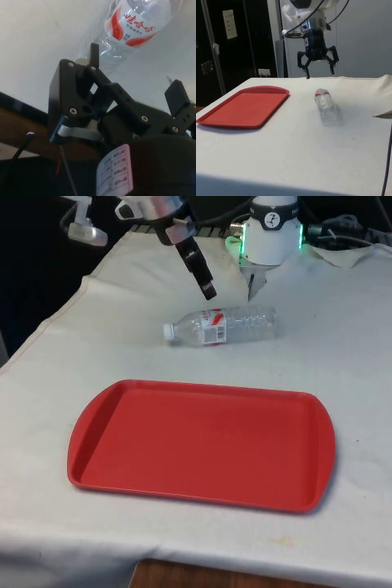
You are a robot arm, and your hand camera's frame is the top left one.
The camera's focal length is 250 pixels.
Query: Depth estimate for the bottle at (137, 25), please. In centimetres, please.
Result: Depth: 27.1 cm.
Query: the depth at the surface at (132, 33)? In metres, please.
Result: 0.284 m or so.
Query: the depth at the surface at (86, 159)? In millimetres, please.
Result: The surface at (86, 159) sits about 1242 mm away.
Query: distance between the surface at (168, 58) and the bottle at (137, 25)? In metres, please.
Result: They're about 0.161 m apart.
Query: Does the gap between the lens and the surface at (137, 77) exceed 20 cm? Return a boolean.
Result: True
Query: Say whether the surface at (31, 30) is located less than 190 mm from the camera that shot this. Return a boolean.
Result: False
